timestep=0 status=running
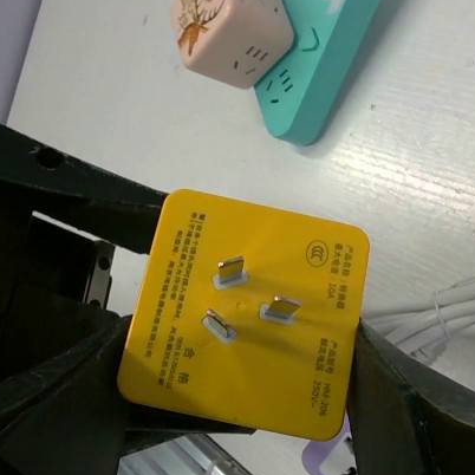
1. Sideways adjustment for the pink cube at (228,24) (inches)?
left: 0.5 inches
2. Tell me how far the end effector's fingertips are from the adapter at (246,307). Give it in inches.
1.1 inches
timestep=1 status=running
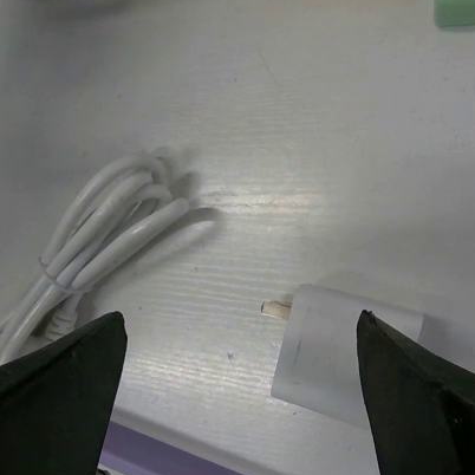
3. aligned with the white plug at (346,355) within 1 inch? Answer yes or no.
no
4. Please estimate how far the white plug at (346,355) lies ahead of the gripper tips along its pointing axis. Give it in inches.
0.7 inches
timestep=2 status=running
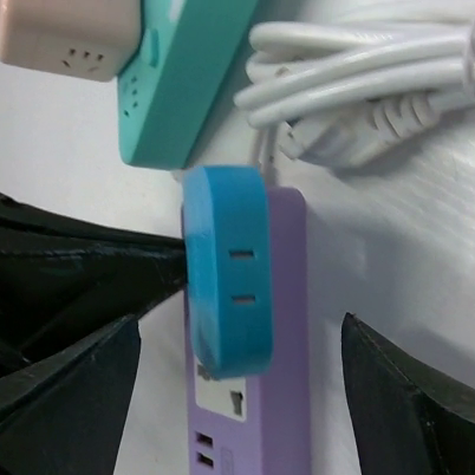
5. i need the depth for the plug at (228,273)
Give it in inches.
5.1 inches
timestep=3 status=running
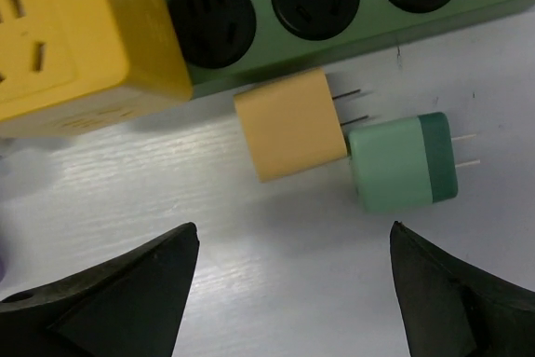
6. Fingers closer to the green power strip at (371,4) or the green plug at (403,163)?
the green plug
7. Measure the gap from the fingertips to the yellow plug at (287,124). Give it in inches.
1.9 inches
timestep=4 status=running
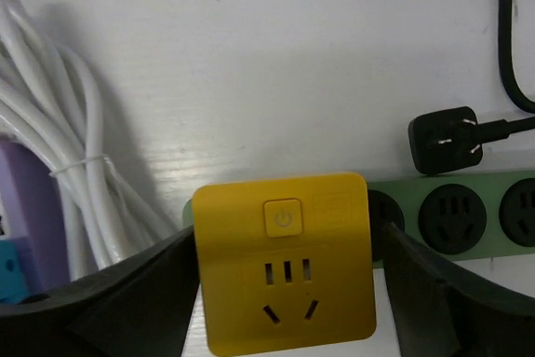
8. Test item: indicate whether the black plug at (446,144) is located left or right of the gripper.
right
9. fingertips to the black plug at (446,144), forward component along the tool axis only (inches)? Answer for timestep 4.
2.6 inches
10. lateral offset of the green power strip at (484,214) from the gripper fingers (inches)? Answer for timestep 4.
right: 3.9 inches
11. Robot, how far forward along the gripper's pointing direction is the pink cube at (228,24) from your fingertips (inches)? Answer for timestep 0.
8.3 inches
